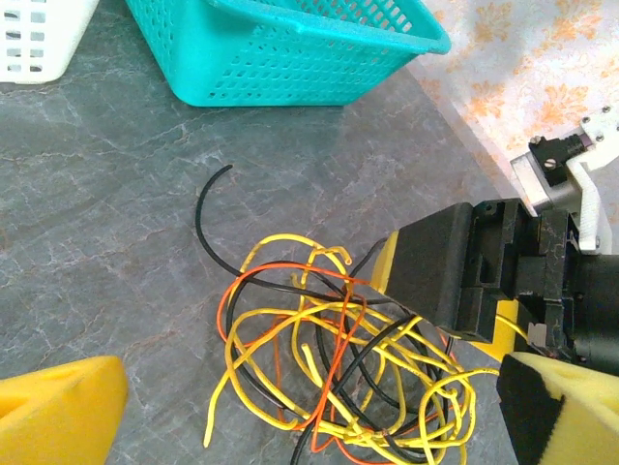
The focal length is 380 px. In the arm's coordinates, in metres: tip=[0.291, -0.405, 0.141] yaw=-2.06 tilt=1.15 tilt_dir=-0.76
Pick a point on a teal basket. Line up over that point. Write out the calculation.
Teal basket: pixel (224, 52)
Where the gripper would land: (181, 437)
Error right in the image ≈ -0.030 m (as if seen from straight overhead; perspective puts the point's pixel right of the landing spot)
Error up in the image ≈ 0.196 m
Image right, in the arm's axes = (cos(yaw), sin(yaw)) = (cos(-2.06), sin(-2.06)) = (-0.470, -0.883)
Image up, in the arm's axes = (-sin(yaw), cos(yaw)) = (0.883, -0.470)
Move = error right * image right + error up * image up = -0.030 * (-0.470, -0.883) + 0.196 * (0.883, -0.470) = (0.187, -0.066) m
Goal = tip + move = (0.291, -0.405) + (0.187, -0.066) = (0.478, -0.471) m
Distance to move = sqrt(0.187^2 + (-0.066)^2) = 0.198 m
Lined up already (within 0.02 m)? 0.198 >= 0.02, so no
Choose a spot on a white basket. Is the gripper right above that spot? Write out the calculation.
White basket: pixel (42, 31)
Where the gripper would land: (181, 437)
Error right in the image ≈ -0.119 m
Error up in the image ≈ 0.174 m
Image right, in the arm's axes = (cos(yaw), sin(yaw)) = (cos(-2.06), sin(-2.06)) = (-0.470, -0.883)
Image up, in the arm's axes = (-sin(yaw), cos(yaw)) = (0.883, -0.470)
Move = error right * image right + error up * image up = -0.119 * (-0.470, -0.883) + 0.174 * (0.883, -0.470) = (0.210, 0.023) m
Goal = tip + move = (0.291, -0.405) + (0.210, 0.023) = (0.501, -0.382) m
Distance to move = sqrt(0.210^2 + 0.023^2) = 0.211 m
Lined up (within 0.02 m)? 0.211 >= 0.02, so no
